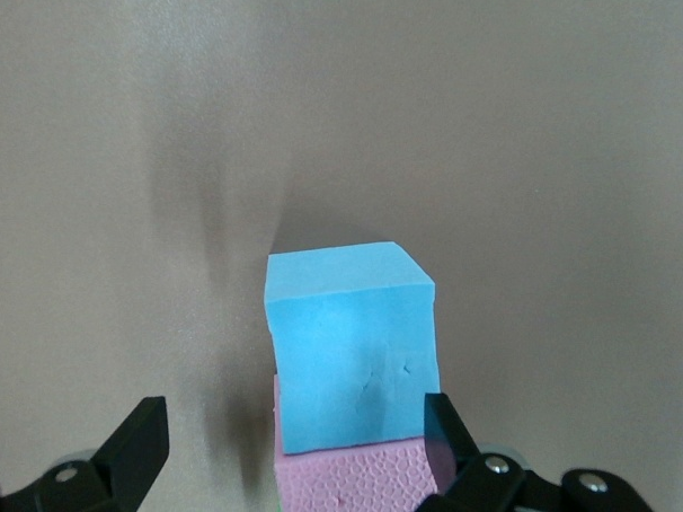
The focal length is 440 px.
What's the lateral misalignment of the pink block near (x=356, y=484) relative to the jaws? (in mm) right by 21
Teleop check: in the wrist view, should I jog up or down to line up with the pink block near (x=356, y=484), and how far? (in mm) down by 20
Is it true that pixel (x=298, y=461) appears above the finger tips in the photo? no
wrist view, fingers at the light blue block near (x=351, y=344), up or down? up
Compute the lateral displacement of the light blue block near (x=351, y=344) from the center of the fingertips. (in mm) right by 19
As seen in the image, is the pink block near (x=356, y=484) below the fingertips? yes
